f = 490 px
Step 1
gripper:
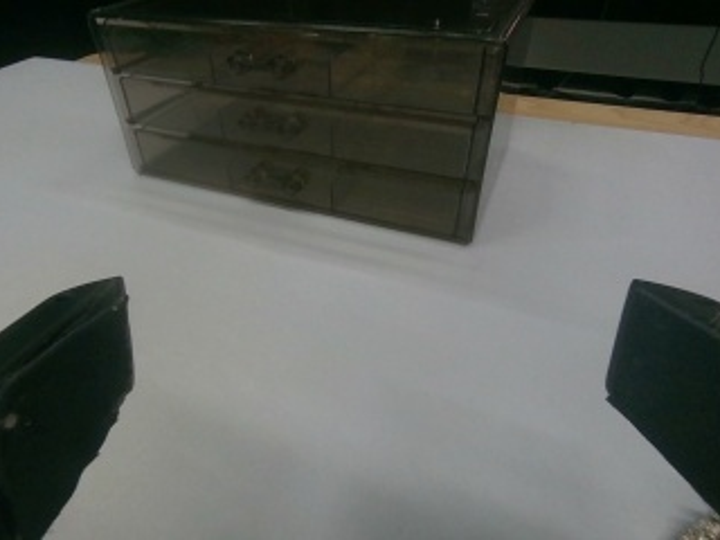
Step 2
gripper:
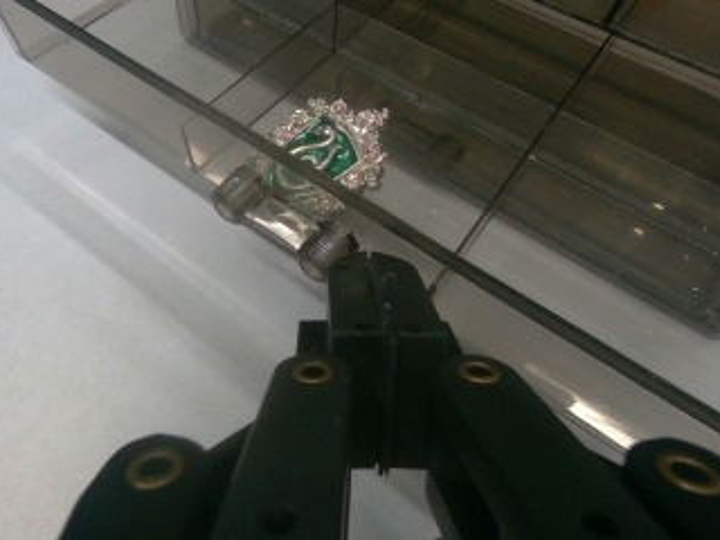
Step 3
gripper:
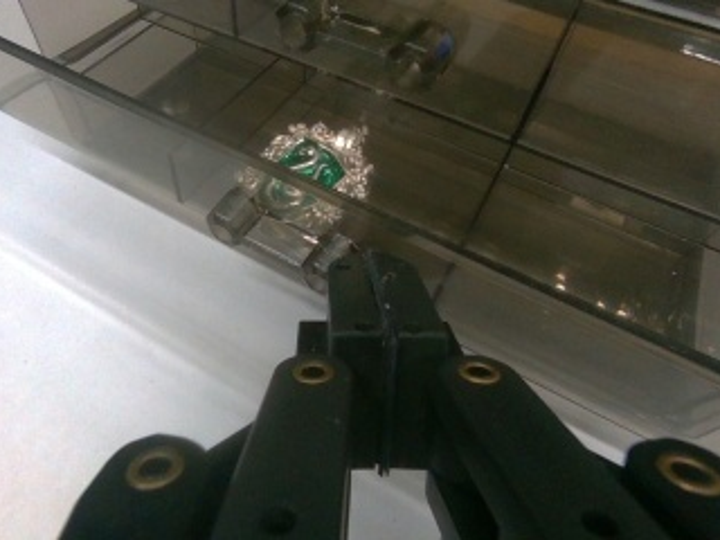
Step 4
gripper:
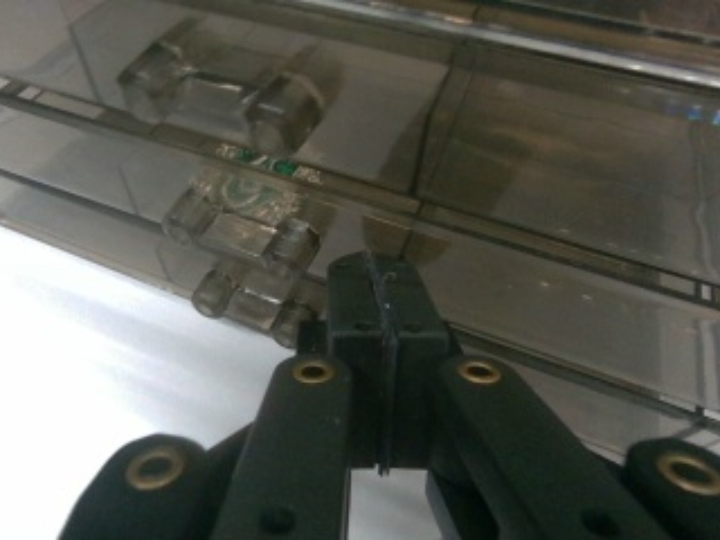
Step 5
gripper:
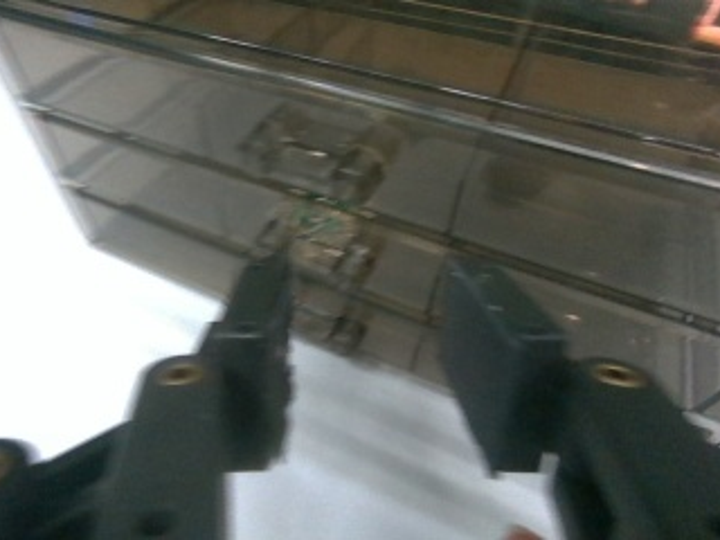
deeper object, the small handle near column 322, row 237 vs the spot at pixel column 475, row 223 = the small handle near column 322, row 237
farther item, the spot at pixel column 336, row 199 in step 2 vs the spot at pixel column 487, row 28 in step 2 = the spot at pixel column 487, row 28 in step 2
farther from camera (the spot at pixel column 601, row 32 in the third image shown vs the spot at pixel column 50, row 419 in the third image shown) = the spot at pixel column 50, row 419 in the third image shown
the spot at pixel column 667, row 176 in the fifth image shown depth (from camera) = 9.3 centimeters
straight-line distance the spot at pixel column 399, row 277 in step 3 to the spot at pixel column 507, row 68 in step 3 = 4.6 centimeters
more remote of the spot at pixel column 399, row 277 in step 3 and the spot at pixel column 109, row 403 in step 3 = the spot at pixel column 109, row 403 in step 3
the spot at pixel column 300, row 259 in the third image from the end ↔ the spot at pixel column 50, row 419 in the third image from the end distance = 9.0 centimeters
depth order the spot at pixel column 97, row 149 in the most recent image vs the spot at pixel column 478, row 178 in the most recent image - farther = the spot at pixel column 97, row 149 in the most recent image
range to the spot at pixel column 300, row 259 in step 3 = 10.5 centimeters
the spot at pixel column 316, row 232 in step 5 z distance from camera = 14.2 centimeters
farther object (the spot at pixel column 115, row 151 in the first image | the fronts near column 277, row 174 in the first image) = the spot at pixel column 115, row 151 in the first image
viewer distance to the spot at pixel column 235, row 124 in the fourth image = 8.1 centimeters
